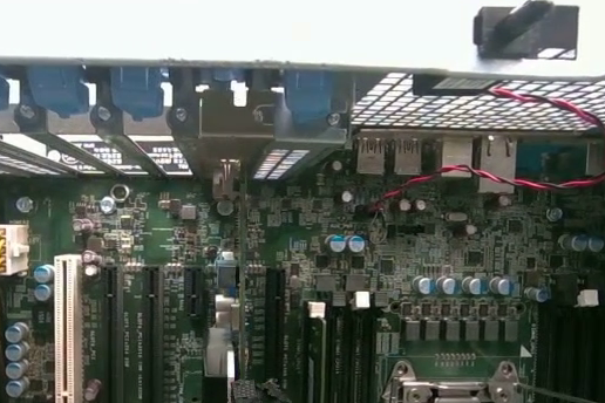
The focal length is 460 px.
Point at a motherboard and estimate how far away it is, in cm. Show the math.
Position in the image: (378, 316)
Endpoints: (8, 300), (539, 314)
Span in the image = √((539 − 8)² + (314 − 300)²) = 531 px
Physical span ≈ 27.4 cm
Distance from the camera = focal length × physical span / span in the image = 460 × 27.4 / 531 = 23.7 cm
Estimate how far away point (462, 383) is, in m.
0.24
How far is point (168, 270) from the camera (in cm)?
23.4
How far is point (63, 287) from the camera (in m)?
0.22
